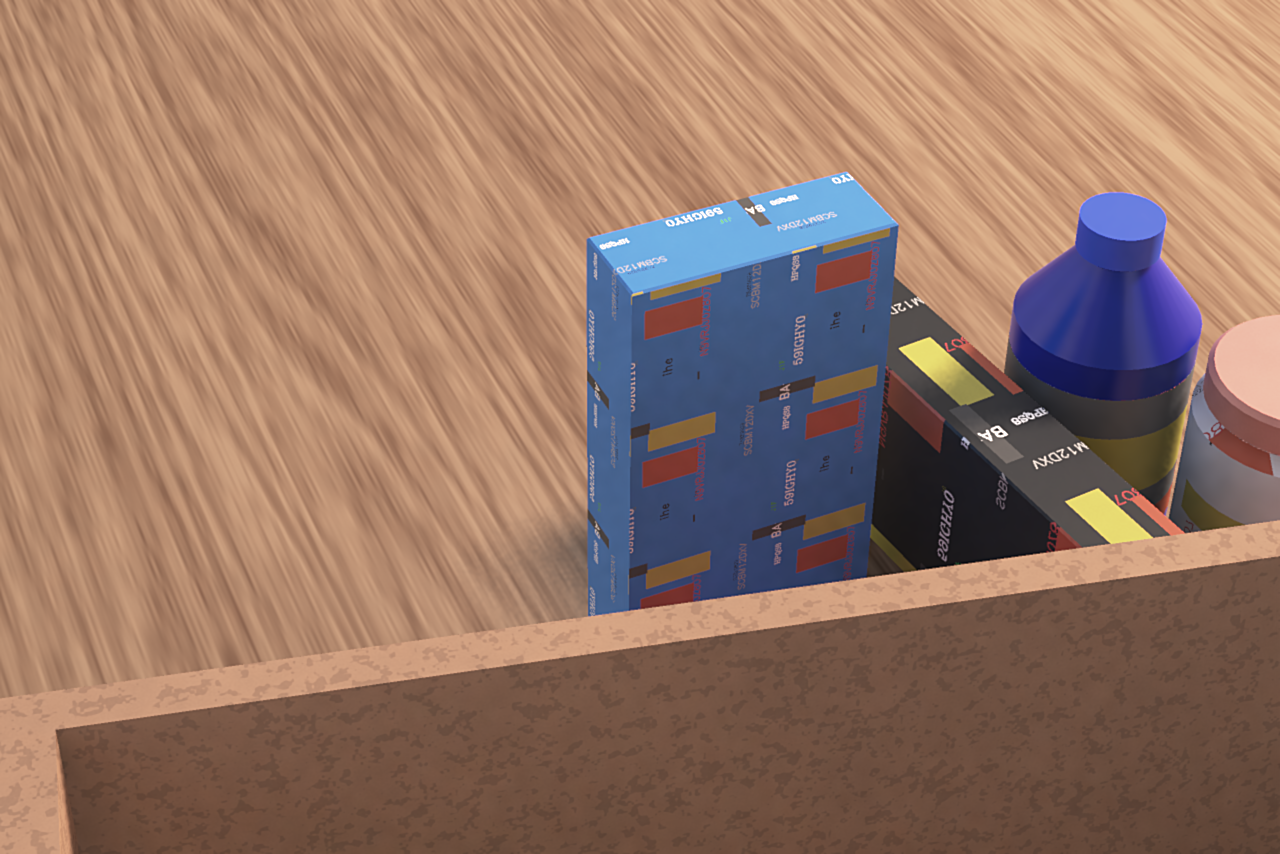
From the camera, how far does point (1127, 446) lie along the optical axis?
0.871 m

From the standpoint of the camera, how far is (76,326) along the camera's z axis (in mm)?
1022

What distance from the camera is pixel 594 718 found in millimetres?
644

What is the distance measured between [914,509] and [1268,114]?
387 mm

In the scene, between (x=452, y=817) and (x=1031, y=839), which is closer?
(x=452, y=817)

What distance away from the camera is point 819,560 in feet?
2.838

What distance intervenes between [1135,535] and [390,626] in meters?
0.268

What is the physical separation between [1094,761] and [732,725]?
114 mm

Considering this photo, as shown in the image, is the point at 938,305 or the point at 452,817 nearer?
the point at 452,817

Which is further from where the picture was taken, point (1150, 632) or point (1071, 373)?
point (1071, 373)

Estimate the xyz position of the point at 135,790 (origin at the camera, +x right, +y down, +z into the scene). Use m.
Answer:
(-0.129, 0.093, 0.625)

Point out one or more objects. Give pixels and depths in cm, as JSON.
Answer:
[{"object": "box", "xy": [736, 396], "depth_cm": 79.9}]

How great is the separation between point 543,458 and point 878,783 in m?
0.305

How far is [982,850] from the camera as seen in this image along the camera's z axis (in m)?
0.713

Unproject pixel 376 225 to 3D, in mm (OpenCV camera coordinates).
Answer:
(-117, -90, 1082)

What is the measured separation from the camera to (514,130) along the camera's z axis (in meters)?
1.145

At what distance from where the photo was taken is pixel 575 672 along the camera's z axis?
63.2 centimetres

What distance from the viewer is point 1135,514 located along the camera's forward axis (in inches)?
31.84
